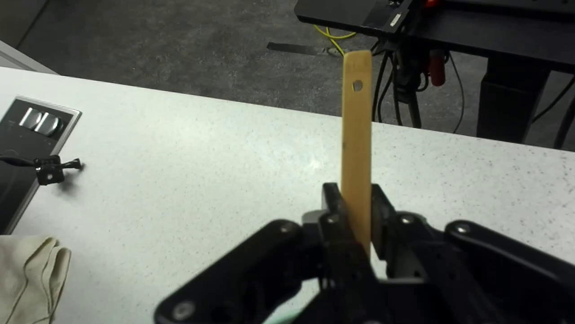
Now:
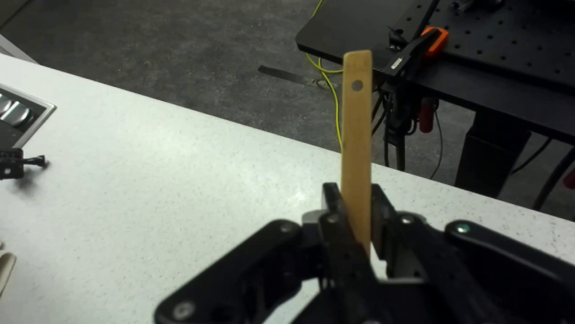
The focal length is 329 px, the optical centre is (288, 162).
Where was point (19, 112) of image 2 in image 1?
[50, 122]
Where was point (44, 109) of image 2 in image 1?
[71, 116]
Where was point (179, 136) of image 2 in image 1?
[196, 123]
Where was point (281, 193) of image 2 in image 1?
[297, 164]
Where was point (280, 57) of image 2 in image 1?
[287, 31]
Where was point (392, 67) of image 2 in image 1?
[392, 24]
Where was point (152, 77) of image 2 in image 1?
[166, 70]
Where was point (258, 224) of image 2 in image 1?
[279, 197]
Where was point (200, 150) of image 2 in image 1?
[216, 134]
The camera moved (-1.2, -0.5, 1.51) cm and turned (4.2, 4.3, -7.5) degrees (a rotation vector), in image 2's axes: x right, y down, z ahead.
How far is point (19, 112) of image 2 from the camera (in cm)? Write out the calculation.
In image 1: (50, 122)
Lens distortion: small
Corrected for the turn = (50, 122) rotated by (-4.2, -4.3, 7.5) degrees = (19, 111)
Shift in y = 111 - 112 = -1 px, too small to triangulate
Estimated depth: about 59.1 cm
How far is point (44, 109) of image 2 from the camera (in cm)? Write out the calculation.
In image 1: (71, 116)
Lens distortion: small
Corrected for the turn = (71, 116) rotated by (-4.2, -4.3, 7.5) degrees = (43, 108)
Shift in x = 43 - 44 = -1 px, too small to triangulate
Estimated depth: about 57.7 cm
